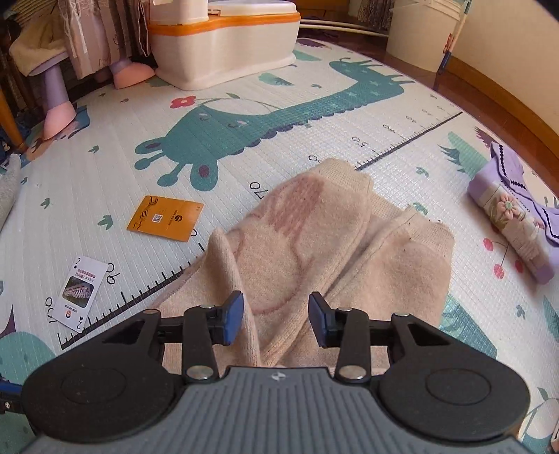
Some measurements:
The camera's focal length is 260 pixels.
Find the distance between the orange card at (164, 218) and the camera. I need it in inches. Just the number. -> 11.3
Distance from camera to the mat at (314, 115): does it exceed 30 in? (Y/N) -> N
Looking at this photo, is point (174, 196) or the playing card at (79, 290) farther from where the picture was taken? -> point (174, 196)
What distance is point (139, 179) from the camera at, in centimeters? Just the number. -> 32.8
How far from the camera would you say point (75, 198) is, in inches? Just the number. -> 12.0
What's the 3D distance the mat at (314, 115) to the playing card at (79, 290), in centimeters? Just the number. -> 46.0
